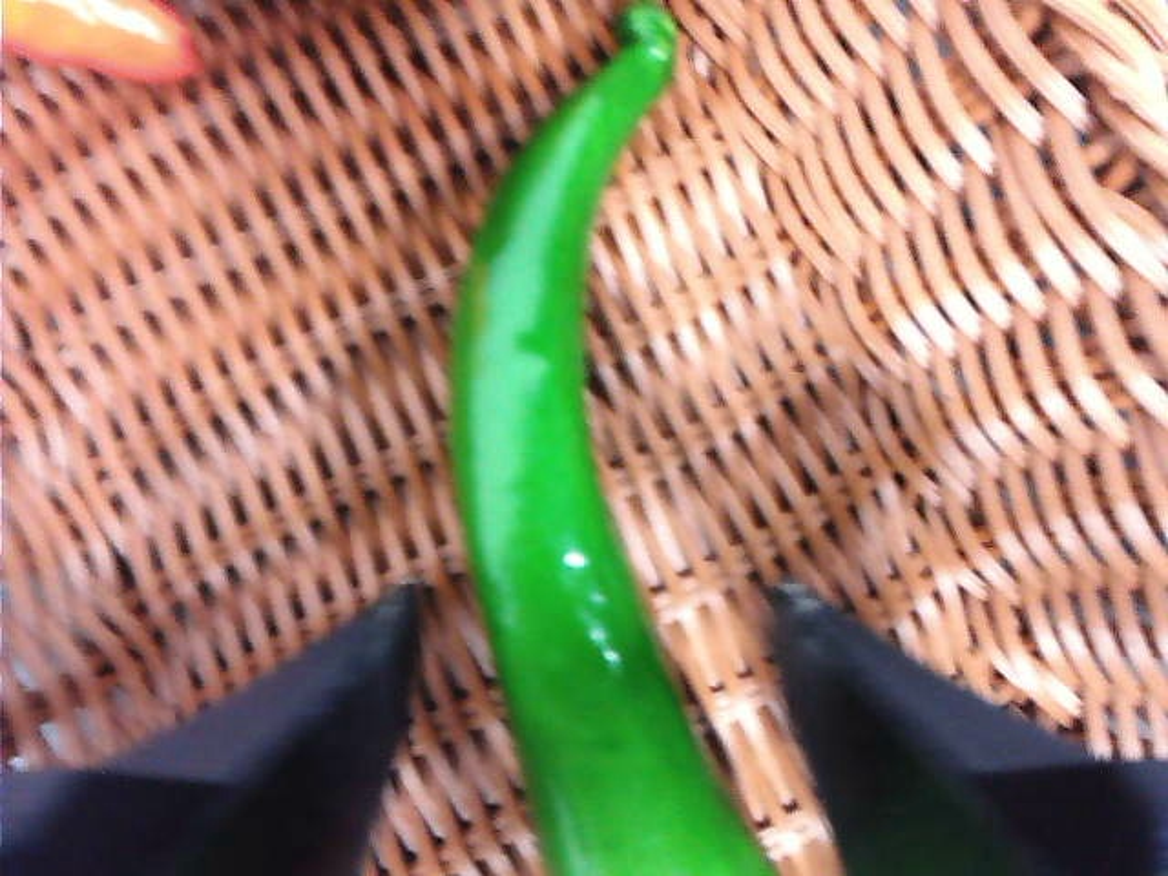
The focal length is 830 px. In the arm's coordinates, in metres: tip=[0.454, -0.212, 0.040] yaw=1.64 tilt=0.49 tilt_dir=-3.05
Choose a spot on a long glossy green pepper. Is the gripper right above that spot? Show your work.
Long glossy green pepper: pixel (548, 546)
Spot straight below the gripper: (597, 606)
Error right in the image ≈ -0.007 m
Error up in the image ≈ 0.010 m
Image right, in the arm's axes = (cos(yaw), sin(yaw)) = (cos(1.64), sin(1.64)) = (-0.069, 0.998)
Image up, in the arm's axes = (-sin(yaw), cos(yaw)) = (-0.998, -0.069)
Move = error right · image right + error up · image up = -0.007 · (-0.069, 0.998) + 0.010 · (-0.998, -0.069) = (-0.009, -0.008) m
Target = tip + move = (0.454, -0.212) + (-0.009, -0.008) = (0.445, -0.220) m
Length of the move = √((-0.009)² + (-0.008)²) = 0.012 m
Lined up (within 0.02 m)? 0.012 < 0.02, so yes
